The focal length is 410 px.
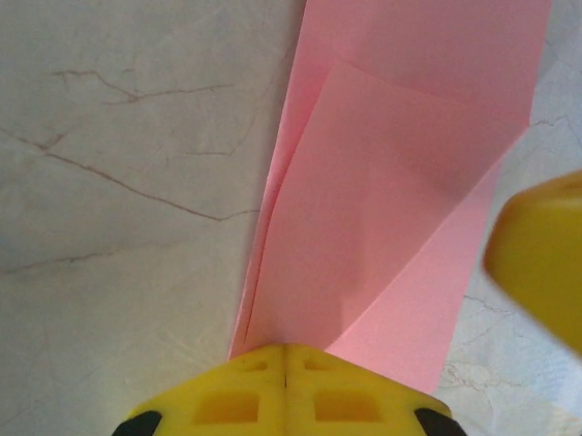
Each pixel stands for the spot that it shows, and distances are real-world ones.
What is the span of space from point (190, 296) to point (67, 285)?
0.84 inches

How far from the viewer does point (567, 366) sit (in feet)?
0.898

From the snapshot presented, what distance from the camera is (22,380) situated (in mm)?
60

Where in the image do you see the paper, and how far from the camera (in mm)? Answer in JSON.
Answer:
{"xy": [411, 170], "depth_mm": 106}

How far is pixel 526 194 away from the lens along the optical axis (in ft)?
0.237

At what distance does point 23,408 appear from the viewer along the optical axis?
0.061m

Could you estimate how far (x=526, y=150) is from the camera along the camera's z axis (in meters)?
0.149

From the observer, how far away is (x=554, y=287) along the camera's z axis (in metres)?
0.063

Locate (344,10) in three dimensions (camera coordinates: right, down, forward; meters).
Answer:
(0.011, -0.041, 0.079)

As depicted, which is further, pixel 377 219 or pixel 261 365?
pixel 377 219

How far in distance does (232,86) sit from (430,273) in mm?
88

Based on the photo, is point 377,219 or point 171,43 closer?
point 171,43

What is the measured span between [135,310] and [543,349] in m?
0.238

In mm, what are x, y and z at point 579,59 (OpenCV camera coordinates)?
(111, -61, 157)

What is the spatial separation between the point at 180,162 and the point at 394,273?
71 mm

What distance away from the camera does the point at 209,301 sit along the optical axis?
7.8 centimetres

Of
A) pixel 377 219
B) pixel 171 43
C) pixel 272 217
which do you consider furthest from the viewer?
pixel 377 219

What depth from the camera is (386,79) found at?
0.299ft
